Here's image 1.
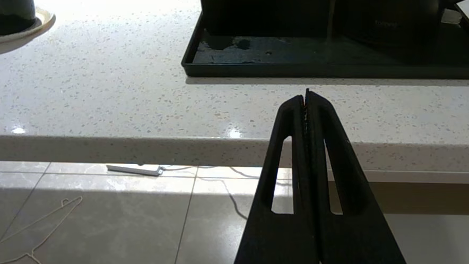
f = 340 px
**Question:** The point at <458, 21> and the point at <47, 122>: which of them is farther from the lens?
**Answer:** The point at <458, 21>

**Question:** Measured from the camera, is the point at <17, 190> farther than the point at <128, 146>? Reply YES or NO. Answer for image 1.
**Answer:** YES

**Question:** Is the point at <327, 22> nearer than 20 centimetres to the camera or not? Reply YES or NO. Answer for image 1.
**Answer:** NO

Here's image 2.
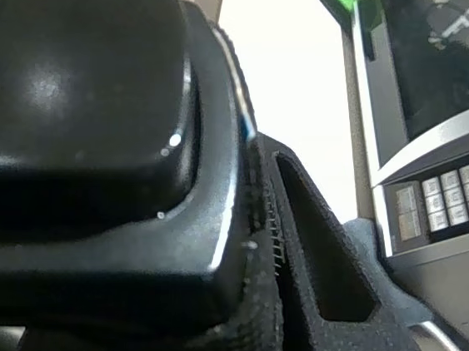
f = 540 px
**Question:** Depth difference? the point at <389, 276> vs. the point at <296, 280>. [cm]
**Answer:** 54.1 centimetres

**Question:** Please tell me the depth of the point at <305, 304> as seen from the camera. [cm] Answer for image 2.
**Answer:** 8.0 centimetres

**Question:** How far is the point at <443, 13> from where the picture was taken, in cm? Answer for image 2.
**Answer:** 72.5 centimetres

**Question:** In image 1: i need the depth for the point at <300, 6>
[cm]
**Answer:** 41.0 centimetres

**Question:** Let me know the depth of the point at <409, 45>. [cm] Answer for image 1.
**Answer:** 38.8 centimetres

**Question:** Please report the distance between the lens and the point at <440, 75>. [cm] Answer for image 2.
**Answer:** 67.9 centimetres

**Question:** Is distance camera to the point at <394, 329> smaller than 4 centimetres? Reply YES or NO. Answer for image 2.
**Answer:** NO

